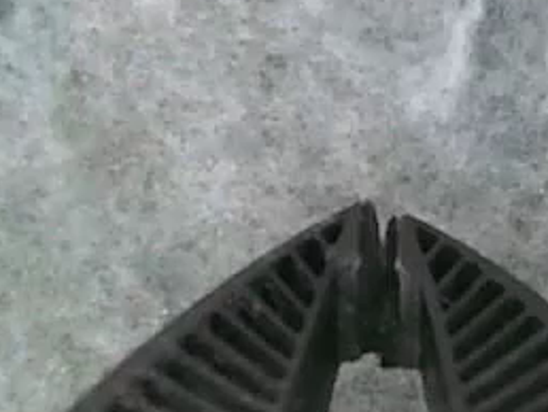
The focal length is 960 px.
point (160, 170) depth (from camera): 0.137 m.
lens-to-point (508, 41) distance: 0.139 m.
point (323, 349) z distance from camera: 0.114 m.
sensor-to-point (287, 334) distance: 0.109 m.
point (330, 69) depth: 0.138 m.
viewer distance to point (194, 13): 0.137 m.
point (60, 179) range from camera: 0.136 m.
